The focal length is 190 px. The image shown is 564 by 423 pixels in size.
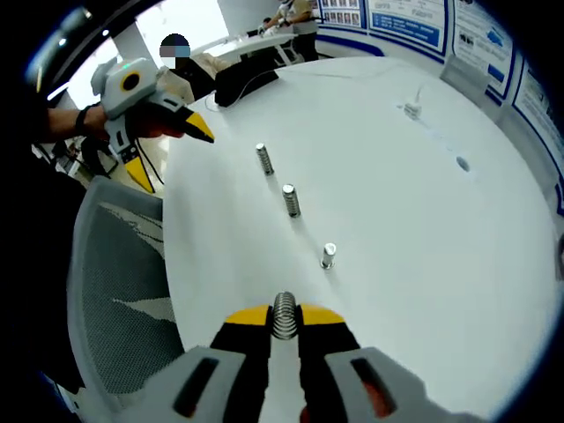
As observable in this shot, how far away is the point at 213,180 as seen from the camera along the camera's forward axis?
12.38 inches

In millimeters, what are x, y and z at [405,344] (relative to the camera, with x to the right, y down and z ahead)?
(145, 151, 149)

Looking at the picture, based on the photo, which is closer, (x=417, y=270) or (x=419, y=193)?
(x=417, y=270)

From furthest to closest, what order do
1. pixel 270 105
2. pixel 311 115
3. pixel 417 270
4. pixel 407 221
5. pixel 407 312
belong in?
pixel 270 105
pixel 311 115
pixel 407 221
pixel 417 270
pixel 407 312

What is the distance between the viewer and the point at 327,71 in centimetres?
48.6

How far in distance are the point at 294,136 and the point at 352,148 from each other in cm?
11.1

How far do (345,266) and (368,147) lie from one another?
0.21 meters

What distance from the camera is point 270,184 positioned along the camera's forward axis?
0.28m

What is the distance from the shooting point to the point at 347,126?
32.5 cm

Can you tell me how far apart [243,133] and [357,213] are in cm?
28.9

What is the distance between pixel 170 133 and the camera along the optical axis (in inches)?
8.25

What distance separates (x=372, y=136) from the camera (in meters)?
0.30

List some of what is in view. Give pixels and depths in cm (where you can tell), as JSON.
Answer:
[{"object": "mesh chair", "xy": [114, 292]}, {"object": "small spring", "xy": [283, 315], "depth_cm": 9.9}]

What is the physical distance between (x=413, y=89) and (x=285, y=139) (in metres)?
0.51

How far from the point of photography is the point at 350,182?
0.26m

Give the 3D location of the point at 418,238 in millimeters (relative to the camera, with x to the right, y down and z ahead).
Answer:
(181, 27, 205)

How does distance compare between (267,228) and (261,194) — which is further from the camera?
(261,194)

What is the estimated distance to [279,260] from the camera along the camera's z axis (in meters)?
0.23
